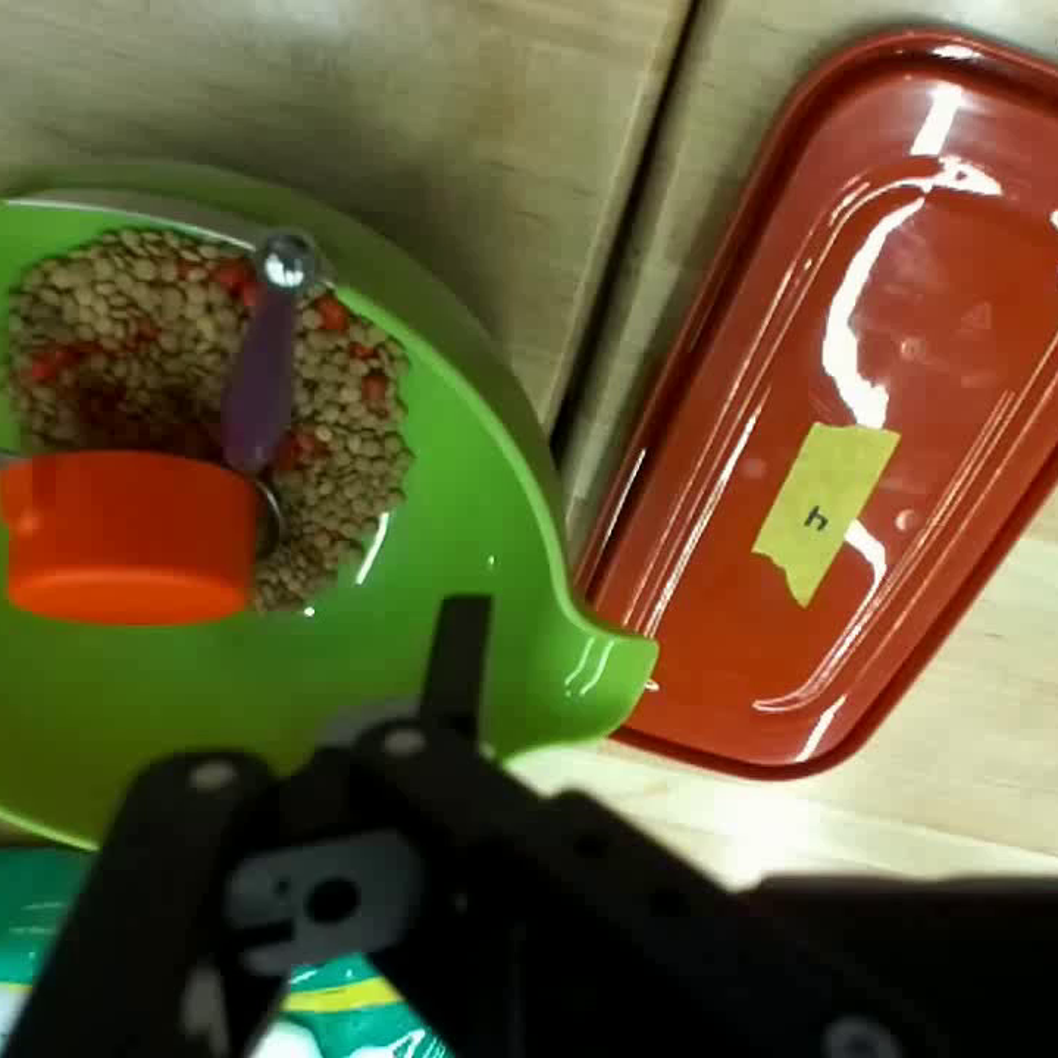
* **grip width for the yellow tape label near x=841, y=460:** 2.5 cm
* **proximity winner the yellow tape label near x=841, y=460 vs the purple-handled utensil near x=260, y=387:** the purple-handled utensil
